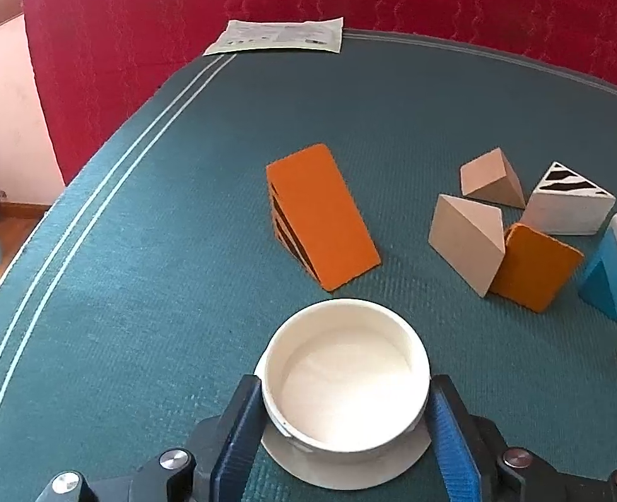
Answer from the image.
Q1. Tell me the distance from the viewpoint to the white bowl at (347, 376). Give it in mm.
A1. That's 117 mm.

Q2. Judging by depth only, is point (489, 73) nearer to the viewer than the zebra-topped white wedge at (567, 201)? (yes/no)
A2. No.

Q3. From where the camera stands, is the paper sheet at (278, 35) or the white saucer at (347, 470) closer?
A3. That's the white saucer.

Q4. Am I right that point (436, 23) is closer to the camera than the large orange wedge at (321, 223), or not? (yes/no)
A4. No.

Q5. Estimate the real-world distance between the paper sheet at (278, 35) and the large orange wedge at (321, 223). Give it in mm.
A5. It's about 325 mm.

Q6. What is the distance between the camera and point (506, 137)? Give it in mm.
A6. Close to 251 mm.

